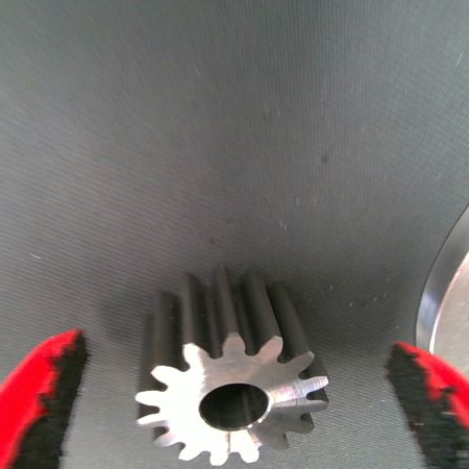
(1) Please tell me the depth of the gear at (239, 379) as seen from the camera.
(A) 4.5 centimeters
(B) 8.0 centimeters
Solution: (B)
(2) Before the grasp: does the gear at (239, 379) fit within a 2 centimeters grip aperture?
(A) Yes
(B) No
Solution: (B)
